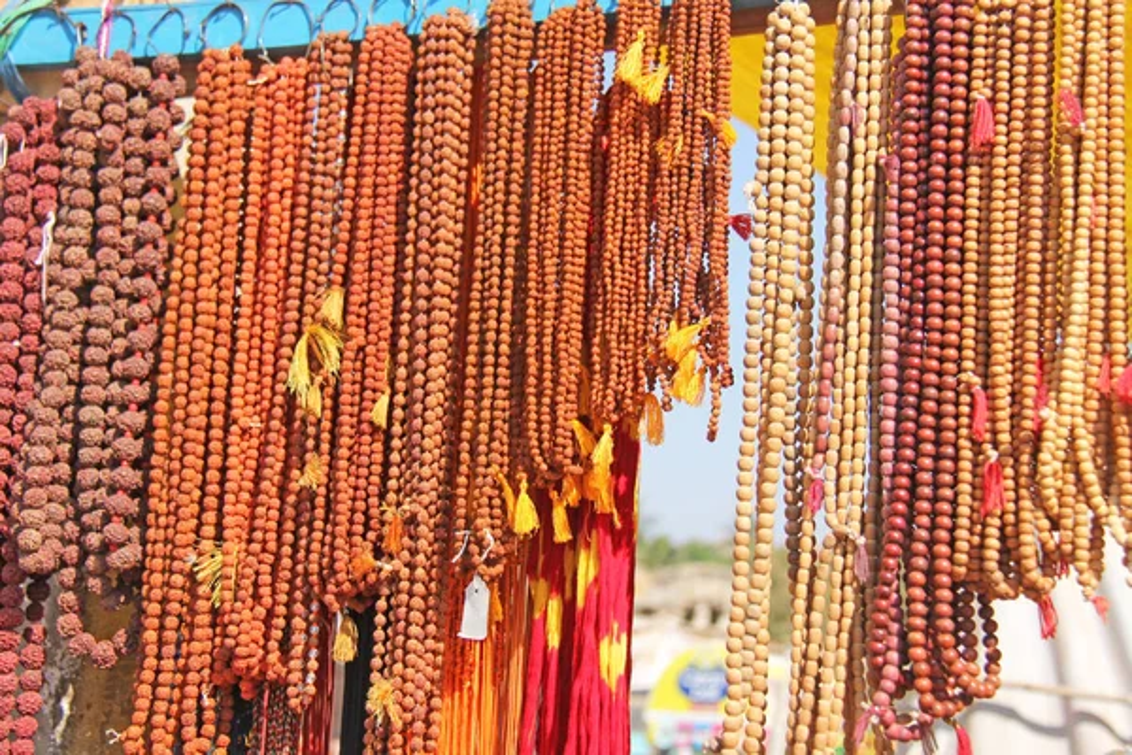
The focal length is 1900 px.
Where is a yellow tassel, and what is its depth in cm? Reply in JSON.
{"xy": [604, 472], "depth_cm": 114.7}
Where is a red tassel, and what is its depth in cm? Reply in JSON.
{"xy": [1040, 395], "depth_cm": 103.9}
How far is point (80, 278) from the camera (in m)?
1.250
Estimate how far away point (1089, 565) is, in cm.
101.2
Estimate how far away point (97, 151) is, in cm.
129.0
